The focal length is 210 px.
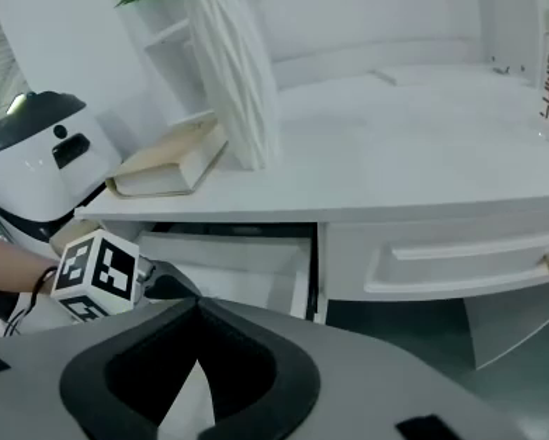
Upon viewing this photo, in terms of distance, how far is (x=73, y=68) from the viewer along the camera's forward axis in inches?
21.25

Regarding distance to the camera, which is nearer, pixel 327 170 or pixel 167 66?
pixel 327 170

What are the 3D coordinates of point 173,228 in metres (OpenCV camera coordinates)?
(-0.209, 0.022, 0.413)

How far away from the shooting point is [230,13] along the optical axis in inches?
5.57

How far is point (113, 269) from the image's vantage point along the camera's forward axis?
0.539 ft

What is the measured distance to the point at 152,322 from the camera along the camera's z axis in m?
0.075

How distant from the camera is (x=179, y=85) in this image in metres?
0.509

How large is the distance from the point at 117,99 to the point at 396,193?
1.042 metres

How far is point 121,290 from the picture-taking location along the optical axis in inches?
6.51

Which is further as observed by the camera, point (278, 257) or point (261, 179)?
point (278, 257)

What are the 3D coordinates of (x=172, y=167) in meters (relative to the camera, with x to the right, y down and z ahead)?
(-0.117, -0.060, 0.221)

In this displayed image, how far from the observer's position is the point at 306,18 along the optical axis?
18.97 inches

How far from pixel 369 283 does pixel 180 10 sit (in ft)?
2.796

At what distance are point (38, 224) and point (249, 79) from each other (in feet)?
2.532

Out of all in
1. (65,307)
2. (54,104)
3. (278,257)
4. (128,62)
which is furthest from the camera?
(128,62)

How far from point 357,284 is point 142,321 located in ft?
0.812

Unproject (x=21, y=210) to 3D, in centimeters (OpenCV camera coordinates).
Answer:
(-77.6, -0.2, 36.4)

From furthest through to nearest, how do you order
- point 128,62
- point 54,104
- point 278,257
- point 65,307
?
point 128,62 > point 54,104 > point 278,257 > point 65,307

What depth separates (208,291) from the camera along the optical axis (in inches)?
14.53

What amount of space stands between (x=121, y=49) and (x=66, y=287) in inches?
35.54

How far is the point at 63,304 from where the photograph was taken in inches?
5.46

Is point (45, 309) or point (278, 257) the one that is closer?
point (278, 257)

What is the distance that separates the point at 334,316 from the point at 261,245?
0.562ft
